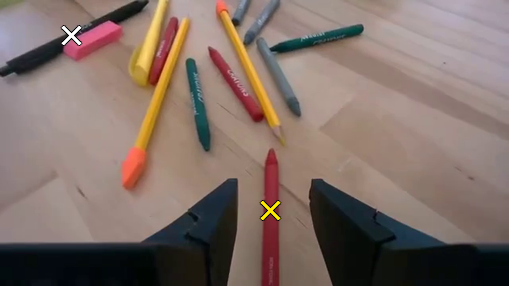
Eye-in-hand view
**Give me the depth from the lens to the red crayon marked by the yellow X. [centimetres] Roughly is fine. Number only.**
14

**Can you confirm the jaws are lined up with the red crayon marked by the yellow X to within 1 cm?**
No

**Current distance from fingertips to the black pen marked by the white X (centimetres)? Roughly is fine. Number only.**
23

